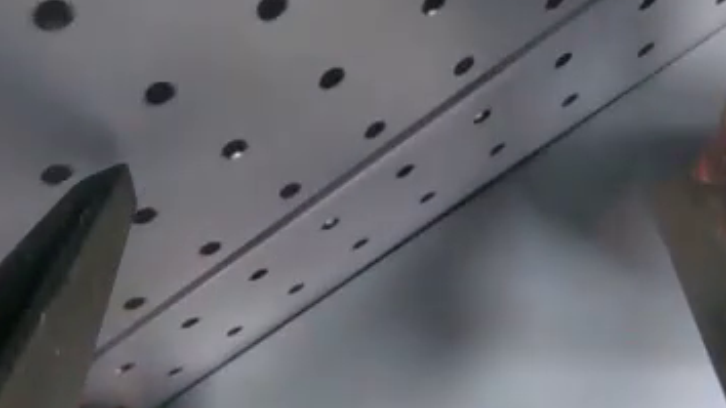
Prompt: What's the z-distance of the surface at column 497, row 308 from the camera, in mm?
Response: roughly 197 mm

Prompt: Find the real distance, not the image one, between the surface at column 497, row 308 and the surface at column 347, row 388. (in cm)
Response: roughly 5 cm

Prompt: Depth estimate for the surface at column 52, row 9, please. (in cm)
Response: roughly 10 cm

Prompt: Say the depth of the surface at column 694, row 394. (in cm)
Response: roughly 17 cm

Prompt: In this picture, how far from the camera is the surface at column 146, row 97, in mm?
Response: roughly 116 mm

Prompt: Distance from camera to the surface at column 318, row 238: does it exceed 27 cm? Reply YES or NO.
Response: NO

